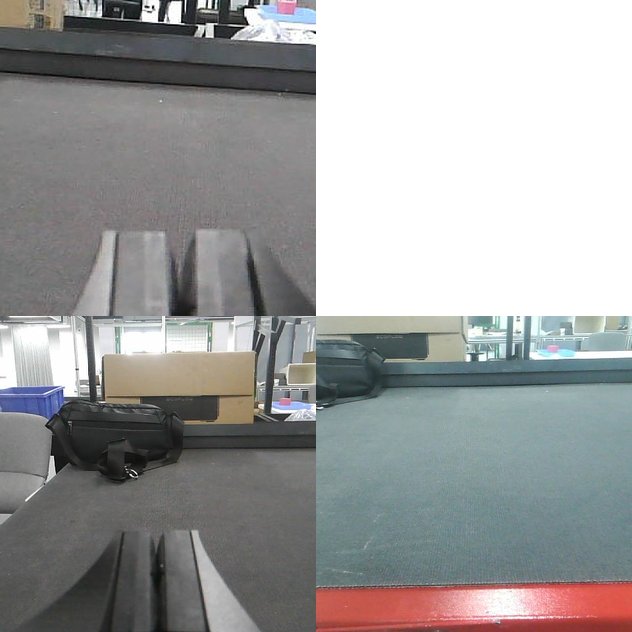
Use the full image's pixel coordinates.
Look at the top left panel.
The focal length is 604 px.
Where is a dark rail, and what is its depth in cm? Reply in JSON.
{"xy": [204, 63], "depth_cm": 98.9}
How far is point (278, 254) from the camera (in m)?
0.480
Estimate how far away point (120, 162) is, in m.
0.652
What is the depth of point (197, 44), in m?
0.982
